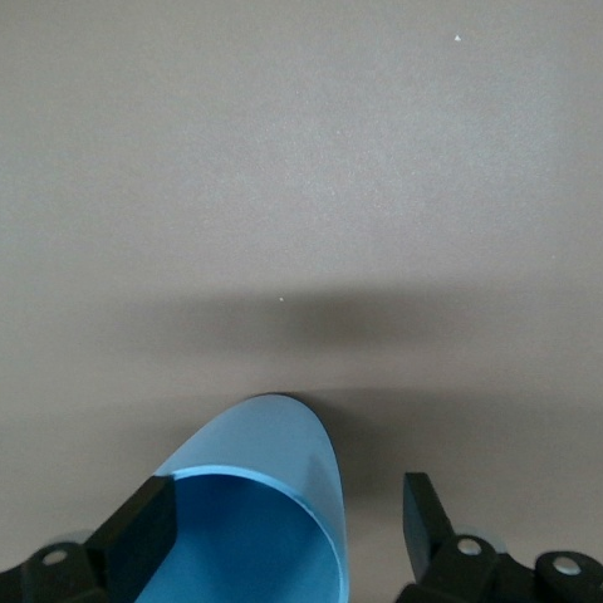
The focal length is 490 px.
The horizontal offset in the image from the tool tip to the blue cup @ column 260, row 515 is 1.7cm to the left.
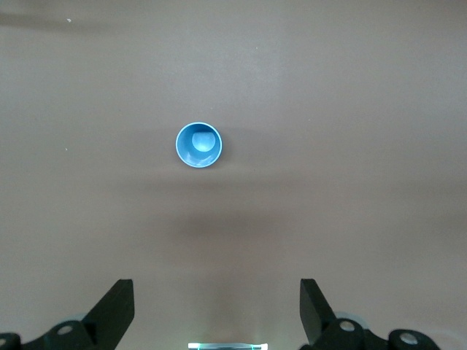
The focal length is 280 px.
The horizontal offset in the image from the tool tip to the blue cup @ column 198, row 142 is 6.6cm to the left.
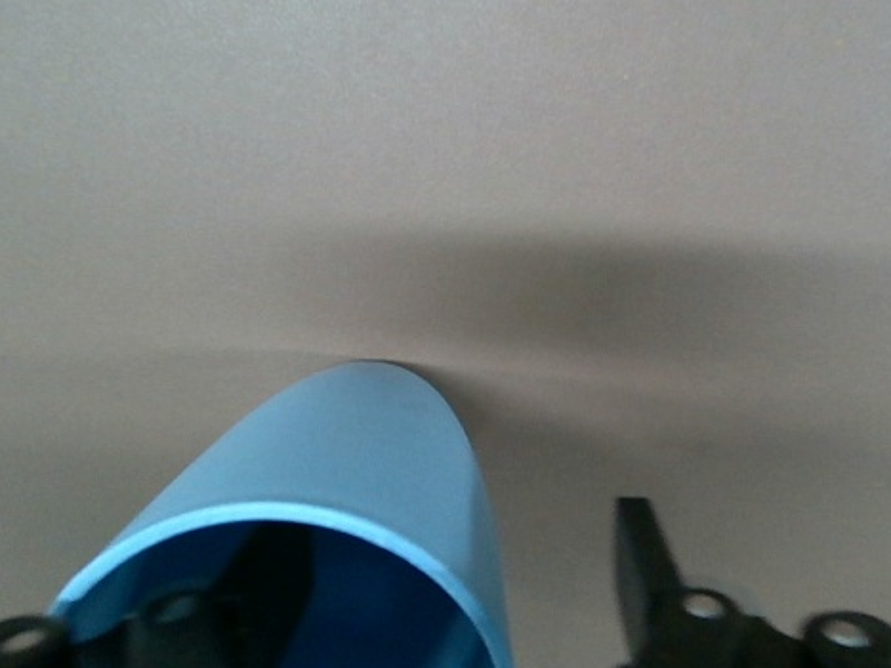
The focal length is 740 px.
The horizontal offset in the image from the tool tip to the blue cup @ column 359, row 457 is 1.7cm to the left.
